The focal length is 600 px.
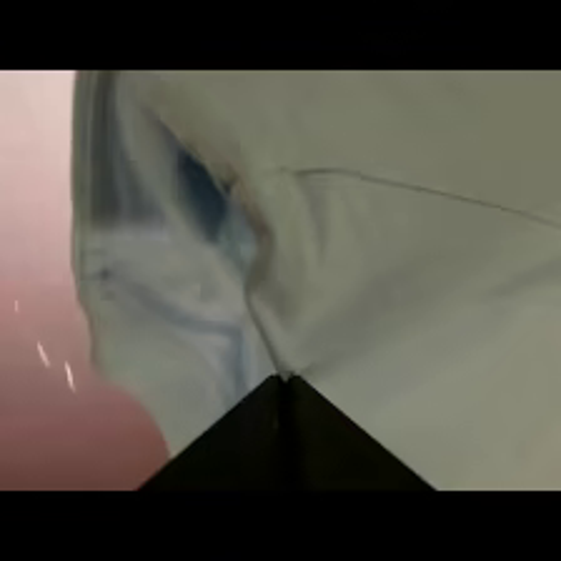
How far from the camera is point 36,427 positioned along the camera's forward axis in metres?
0.231

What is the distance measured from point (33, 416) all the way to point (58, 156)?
100 millimetres

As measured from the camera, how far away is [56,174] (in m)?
0.197

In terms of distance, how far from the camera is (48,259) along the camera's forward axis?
207 mm

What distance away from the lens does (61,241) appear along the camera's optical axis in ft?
0.678

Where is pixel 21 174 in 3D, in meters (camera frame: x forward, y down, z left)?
(0.194, -0.038, 0.078)

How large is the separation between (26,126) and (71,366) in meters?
0.088

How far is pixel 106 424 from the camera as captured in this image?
9.50 inches

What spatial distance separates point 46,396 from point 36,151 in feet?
0.303

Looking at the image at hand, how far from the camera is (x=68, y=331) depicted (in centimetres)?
22.0

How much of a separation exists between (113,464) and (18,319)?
7.7 cm

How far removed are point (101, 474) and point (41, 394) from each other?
0.047 m

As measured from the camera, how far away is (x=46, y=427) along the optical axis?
0.232 metres

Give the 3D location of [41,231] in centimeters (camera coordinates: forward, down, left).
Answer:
(20.3, -2.0, 7.5)

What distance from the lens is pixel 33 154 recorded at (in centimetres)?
19.3

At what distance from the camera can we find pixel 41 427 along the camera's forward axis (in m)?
0.231

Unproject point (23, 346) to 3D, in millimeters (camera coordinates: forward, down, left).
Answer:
(217, 20, 86)
